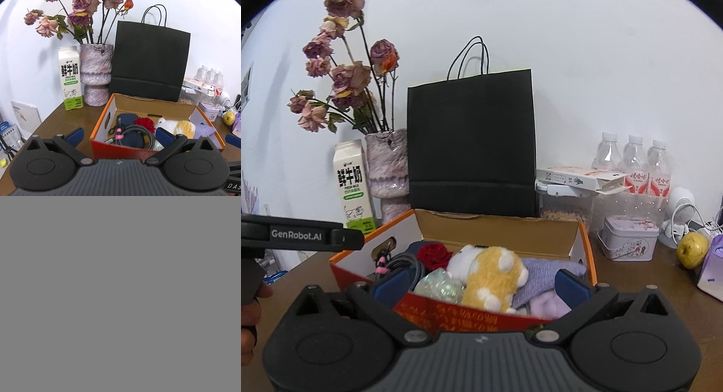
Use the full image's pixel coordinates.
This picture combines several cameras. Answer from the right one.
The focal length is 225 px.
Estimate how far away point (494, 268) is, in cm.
23.1
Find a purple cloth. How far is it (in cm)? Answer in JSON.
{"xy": [545, 271], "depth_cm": 24.3}
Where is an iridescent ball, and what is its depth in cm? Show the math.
Position in the image: (440, 285)
Endpoints: (421, 279), (464, 291)
Span in pixels = √((464 - 421)² + (291 - 279)²) = 45 px
Actual span ≈ 4.9 cm
Distance from the camera = focal length · actual span / span in pixels = 225 · 4.9 / 45 = 24.5 cm
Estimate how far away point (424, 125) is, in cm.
39.2
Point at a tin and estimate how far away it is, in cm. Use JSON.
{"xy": [630, 240], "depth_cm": 33.0}
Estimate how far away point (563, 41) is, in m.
0.35
